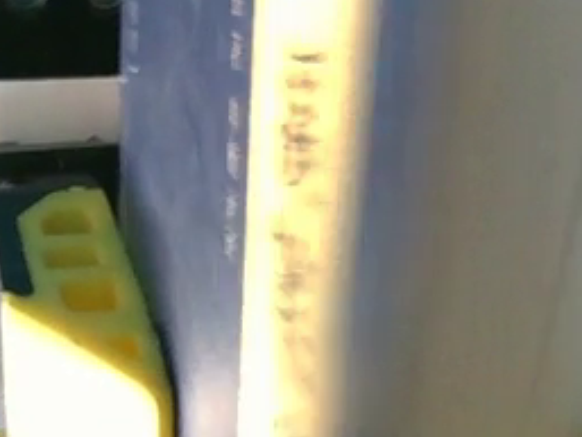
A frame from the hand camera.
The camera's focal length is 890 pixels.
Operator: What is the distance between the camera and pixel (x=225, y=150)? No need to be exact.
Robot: 111 mm
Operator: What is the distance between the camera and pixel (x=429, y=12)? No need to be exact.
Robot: 69 mm
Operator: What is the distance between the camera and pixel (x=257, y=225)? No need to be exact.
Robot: 101 mm
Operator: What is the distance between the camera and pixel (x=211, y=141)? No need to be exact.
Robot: 116 mm
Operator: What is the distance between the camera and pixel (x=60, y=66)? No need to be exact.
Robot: 203 mm
